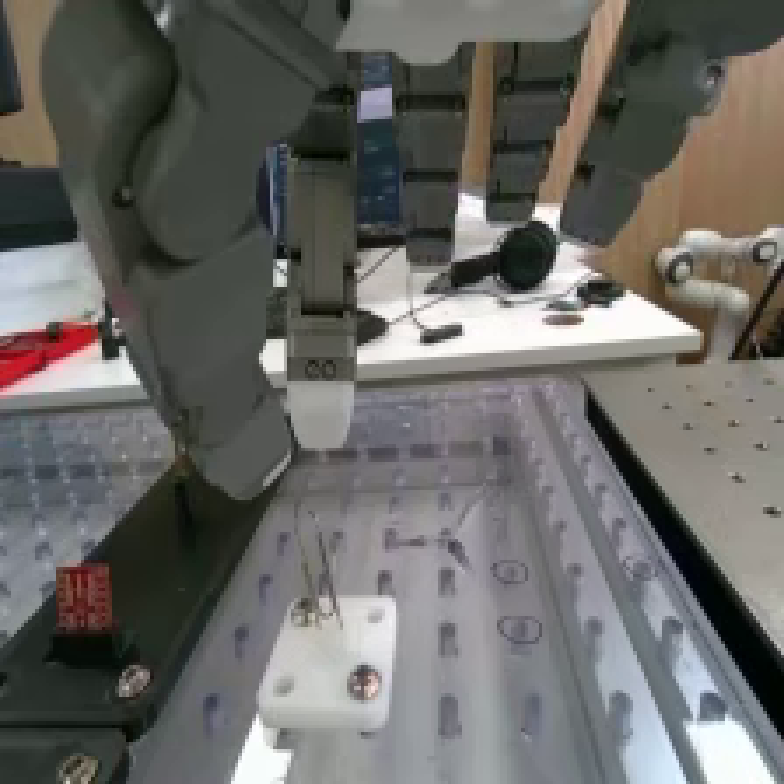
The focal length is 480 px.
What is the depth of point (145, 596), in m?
0.188
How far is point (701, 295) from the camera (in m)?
2.254
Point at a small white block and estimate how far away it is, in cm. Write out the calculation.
Location: (327, 673)
Edges: (267, 665), (393, 665)
Size in the image = 393 − 267 = 126 px
Physical size ≈ 4.0 cm
Depth = focal length × physical size ÷ size in the image = 480 × 4.0 ÷ 126 = 15.2 cm
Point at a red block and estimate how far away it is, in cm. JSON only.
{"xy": [85, 596], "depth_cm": 16.5}
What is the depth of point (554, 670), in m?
0.153
